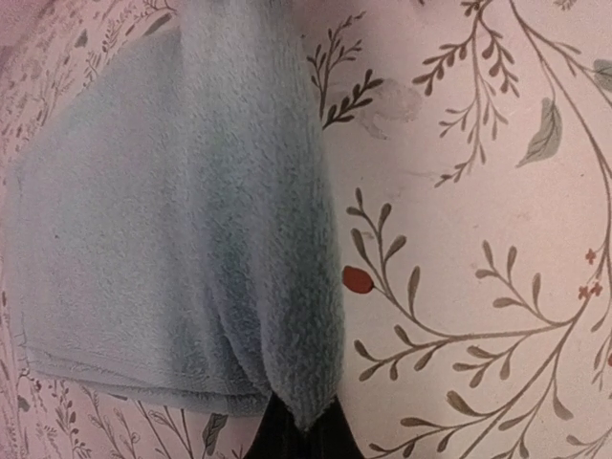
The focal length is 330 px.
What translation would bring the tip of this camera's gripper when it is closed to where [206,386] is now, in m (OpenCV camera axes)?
(-0.035, 0.006, 0.009)

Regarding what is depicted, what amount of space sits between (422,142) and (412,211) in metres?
0.023

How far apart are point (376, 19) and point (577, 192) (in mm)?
96

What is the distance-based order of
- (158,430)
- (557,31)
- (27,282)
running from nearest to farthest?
(557,31)
(158,430)
(27,282)

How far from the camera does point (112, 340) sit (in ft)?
0.402

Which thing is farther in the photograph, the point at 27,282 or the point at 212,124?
the point at 27,282

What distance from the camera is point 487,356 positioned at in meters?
0.081

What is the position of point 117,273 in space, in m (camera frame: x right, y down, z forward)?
(-0.081, 0.021, 0.125)

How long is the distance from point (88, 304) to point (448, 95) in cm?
17.7

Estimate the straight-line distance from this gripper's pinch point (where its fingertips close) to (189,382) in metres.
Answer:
0.044

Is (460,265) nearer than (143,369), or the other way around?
(460,265)

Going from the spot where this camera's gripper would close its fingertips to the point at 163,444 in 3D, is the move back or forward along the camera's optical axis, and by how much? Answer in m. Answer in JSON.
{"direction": "forward", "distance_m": 0.026}

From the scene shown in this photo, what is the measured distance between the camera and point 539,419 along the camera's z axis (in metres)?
0.070

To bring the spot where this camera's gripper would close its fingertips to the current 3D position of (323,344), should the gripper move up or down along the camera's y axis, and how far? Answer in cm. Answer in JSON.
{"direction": "up", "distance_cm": 2.1}

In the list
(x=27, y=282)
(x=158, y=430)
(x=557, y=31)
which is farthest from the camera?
(x=27, y=282)

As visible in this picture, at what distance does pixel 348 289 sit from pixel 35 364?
0.223 metres

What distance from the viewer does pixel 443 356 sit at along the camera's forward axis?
0.086m

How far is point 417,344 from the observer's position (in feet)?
0.294

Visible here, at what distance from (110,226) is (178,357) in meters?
0.067

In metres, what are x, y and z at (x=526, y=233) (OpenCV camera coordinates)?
(0.066, 0.003, 0.082)

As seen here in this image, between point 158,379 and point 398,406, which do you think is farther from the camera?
point 158,379

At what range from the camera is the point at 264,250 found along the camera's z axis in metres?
0.088

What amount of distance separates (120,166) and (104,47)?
0.138 meters

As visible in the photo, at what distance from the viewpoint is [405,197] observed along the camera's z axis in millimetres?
97

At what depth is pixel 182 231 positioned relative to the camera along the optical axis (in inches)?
4.28

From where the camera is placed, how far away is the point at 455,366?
3.31 inches

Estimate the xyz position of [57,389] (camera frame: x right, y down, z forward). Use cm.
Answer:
(-16.7, 11.2, 15.9)
